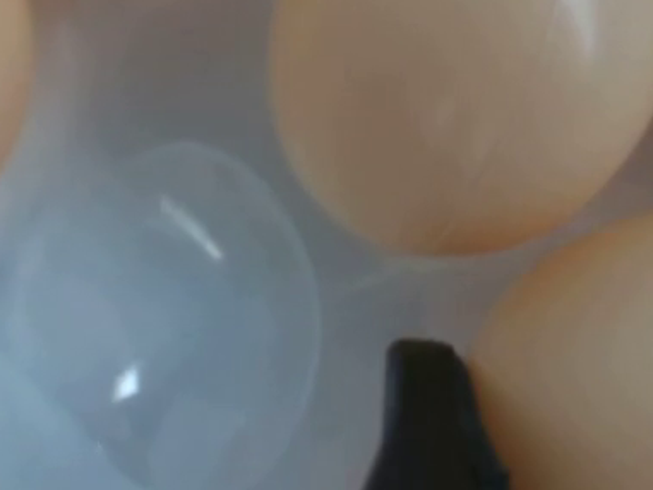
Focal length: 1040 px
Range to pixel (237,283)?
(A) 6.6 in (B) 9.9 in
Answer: A
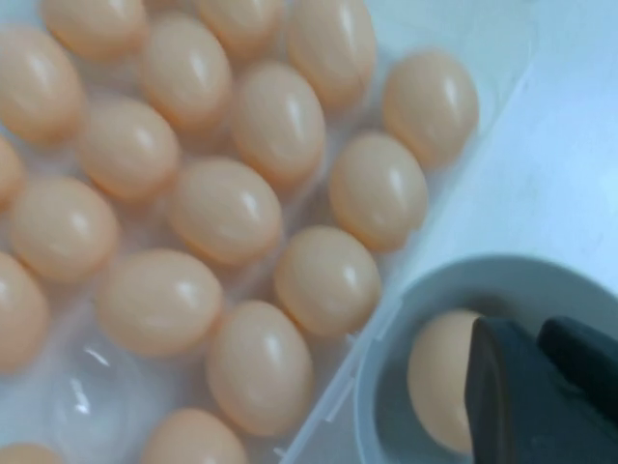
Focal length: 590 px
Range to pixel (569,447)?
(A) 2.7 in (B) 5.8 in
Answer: A
